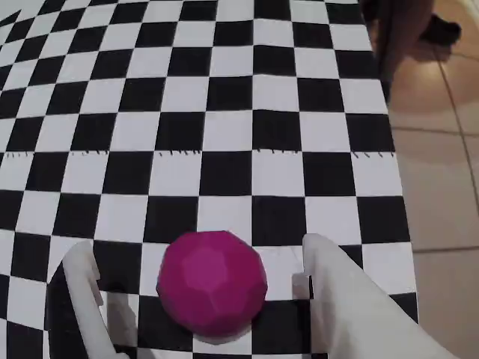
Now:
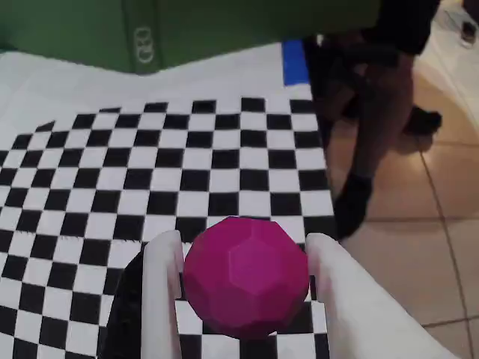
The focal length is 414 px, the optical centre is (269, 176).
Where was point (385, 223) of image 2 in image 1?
[403, 132]
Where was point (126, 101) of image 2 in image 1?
out of view
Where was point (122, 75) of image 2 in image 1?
out of view
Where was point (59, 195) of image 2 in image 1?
[11, 99]
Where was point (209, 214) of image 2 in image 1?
[209, 108]
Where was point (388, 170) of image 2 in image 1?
[406, 77]
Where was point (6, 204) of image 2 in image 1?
out of view
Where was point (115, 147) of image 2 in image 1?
[87, 30]
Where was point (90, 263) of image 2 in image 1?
[40, 190]
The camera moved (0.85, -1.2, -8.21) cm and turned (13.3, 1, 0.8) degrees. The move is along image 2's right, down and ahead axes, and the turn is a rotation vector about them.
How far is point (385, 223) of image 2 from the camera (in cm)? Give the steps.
In image 1: (403, 132)
Lens distortion: too large to triangulate
Depth ~ 121.4 cm
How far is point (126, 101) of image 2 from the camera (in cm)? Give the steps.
In image 1: out of view, so can't triangulate
Depth ~ 32.8 cm
